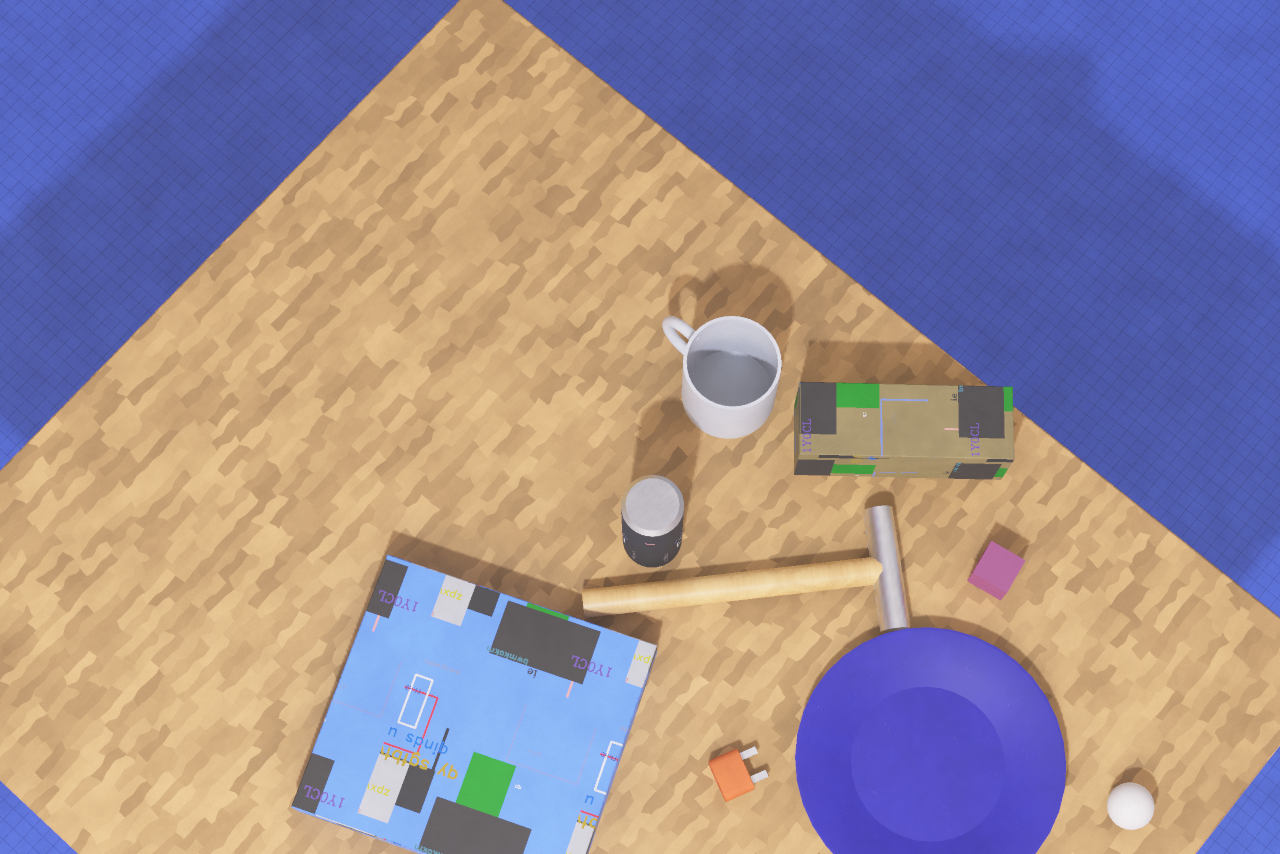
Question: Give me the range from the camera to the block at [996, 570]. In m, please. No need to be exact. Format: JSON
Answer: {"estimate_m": 1.8}

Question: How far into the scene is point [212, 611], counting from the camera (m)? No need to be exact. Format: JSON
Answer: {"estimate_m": 1.9}

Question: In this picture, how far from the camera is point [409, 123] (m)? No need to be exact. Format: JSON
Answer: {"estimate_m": 2.0}

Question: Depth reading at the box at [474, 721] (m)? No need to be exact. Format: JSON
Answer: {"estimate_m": 1.8}

